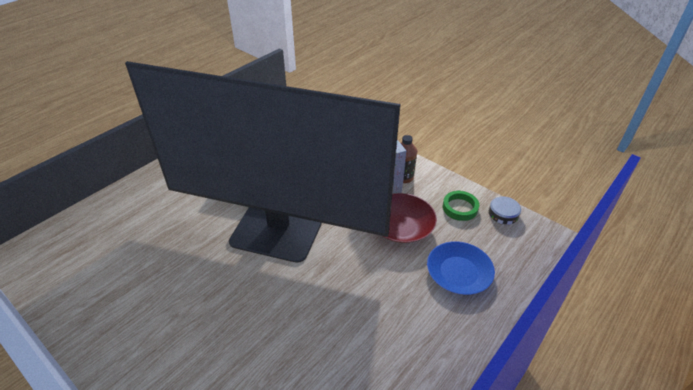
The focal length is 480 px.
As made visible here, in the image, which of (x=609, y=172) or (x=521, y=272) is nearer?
(x=521, y=272)

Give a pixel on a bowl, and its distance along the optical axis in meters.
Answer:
(410, 218), 1.350 meters

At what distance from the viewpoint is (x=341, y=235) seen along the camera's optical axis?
1.308m

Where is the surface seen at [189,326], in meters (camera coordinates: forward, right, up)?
(1.103, -0.361, -0.303)

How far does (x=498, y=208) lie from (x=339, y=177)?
0.500m

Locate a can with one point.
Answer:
[504,210]

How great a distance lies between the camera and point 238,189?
4.052 feet

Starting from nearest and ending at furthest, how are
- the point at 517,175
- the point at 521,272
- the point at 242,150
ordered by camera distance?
the point at 242,150 → the point at 521,272 → the point at 517,175

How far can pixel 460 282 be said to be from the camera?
1189 millimetres

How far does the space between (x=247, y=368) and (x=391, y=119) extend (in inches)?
23.94

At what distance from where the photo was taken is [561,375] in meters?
1.778

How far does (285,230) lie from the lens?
1307 mm

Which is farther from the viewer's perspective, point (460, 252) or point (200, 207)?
point (200, 207)

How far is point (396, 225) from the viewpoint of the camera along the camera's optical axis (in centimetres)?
133.0

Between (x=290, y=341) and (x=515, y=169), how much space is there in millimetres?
1937

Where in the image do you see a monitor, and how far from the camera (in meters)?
(272, 154), 1.117 meters

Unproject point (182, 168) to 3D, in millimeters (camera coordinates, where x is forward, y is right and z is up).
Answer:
(1240, -422, 69)

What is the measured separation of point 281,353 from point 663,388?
1.507m

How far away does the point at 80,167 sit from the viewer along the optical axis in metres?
1.357

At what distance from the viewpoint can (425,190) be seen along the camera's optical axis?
144.0 centimetres
